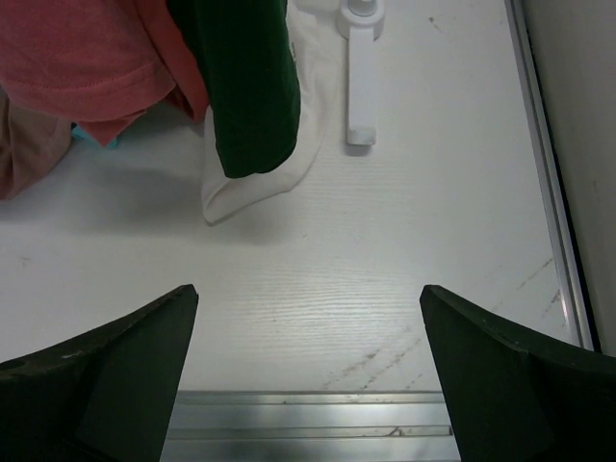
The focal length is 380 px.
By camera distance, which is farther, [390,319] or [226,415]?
[390,319]

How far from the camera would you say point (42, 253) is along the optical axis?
1.189 ft

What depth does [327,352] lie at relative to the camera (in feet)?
1.164

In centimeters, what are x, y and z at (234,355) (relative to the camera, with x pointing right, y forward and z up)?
(-7.2, 34.7, -11.2)

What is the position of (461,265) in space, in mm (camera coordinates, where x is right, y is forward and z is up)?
(154, 390, -33)

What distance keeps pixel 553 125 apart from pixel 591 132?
54 millimetres

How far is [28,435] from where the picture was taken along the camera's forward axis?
0.200ft

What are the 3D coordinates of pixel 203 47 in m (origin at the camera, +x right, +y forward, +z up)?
(-0.052, 0.178, 0.088)

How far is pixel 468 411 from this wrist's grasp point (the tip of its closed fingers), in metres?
0.068

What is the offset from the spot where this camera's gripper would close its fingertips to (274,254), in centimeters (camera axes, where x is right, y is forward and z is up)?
(-3.6, 23.1, 0.2)

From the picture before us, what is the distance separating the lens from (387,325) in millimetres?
366

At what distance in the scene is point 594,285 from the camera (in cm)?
39.6

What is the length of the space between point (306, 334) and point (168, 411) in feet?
0.805

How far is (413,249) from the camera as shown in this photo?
391mm

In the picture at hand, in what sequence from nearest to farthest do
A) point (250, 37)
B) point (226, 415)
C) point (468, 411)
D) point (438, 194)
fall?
point (468, 411) < point (250, 37) < point (226, 415) < point (438, 194)

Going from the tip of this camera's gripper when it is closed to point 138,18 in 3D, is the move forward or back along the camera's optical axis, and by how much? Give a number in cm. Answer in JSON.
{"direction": "forward", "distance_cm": 4.4}

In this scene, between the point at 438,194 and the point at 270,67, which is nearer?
the point at 270,67

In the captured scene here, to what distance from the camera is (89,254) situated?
36.5 cm

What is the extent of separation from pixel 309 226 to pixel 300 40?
0.217m

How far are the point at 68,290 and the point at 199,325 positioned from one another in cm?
12.9

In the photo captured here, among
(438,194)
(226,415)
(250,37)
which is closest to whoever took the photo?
(250,37)

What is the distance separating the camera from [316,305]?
0.367 metres

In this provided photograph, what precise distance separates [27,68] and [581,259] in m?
0.499

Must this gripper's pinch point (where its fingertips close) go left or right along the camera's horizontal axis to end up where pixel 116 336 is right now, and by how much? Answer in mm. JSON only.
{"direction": "left", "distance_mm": 46}

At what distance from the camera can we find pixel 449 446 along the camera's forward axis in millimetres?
338

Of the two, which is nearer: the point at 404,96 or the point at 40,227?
the point at 40,227

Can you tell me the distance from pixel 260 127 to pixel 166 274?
21.0 cm
